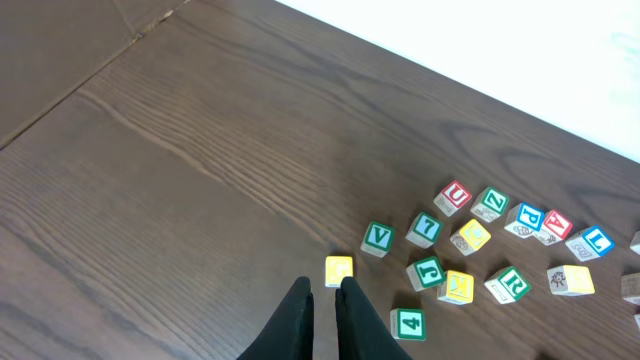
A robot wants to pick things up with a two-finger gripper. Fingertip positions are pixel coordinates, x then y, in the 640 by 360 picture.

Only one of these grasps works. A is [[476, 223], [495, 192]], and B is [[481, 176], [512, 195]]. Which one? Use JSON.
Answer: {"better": "A", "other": "misses"}

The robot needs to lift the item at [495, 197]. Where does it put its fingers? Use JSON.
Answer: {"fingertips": [[469, 197], [501, 217]]}

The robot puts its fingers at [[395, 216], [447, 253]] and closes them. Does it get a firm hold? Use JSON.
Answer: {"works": true}

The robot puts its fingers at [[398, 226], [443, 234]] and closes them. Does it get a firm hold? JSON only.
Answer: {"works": true}

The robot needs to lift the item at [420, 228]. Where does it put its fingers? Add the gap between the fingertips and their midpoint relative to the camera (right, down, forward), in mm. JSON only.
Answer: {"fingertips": [[403, 222], [439, 244]], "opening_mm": 51, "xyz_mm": [127, 67, 415]}

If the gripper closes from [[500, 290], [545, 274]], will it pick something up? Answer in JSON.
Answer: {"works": false, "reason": "finger_hits_object"}

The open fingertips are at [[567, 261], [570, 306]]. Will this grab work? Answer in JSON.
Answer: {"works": true}

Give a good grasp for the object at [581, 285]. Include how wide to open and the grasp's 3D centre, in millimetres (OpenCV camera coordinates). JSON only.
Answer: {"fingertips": [[558, 255], [572, 311]], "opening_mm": 66, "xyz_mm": [299, 126, 395]}

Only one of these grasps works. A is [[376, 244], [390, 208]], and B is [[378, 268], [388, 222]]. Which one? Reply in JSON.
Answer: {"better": "B", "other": "finger_hits_object"}

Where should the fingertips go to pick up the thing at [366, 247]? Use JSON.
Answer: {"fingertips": [[356, 234], [395, 249]]}

